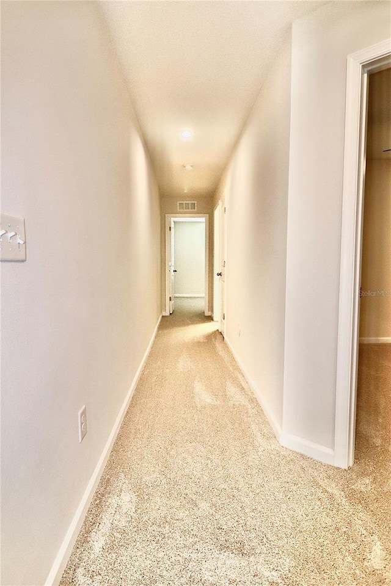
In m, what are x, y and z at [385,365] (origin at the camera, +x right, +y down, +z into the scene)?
(1.90, 0.72, 3.22)

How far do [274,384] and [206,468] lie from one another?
0.70 m

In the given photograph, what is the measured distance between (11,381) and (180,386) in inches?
81.4

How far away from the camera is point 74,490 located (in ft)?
4.18

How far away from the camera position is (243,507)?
55.4 inches

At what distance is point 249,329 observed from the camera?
2889mm

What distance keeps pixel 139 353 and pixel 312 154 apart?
2203 mm

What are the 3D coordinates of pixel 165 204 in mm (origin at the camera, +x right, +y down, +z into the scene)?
(-558, -1675, 6074)

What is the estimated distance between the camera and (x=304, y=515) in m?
1.36

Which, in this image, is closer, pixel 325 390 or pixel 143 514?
pixel 143 514

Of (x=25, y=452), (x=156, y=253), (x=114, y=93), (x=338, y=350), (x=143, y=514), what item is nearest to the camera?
(x=25, y=452)

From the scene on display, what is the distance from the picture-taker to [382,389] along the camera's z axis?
2.67 meters

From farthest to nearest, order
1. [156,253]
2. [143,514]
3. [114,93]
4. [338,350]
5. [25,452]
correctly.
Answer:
[156,253] > [114,93] > [338,350] > [143,514] > [25,452]

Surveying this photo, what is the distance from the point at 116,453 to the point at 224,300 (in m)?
2.90

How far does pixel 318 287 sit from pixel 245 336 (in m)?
1.43

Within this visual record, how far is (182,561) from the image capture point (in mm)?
1154

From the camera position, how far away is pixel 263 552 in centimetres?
118

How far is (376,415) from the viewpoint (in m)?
2.24

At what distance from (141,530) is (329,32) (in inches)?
96.4

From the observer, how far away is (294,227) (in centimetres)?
178

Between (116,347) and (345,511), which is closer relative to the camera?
(345,511)

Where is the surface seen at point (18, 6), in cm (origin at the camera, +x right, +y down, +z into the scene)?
(-48, -77, 87)
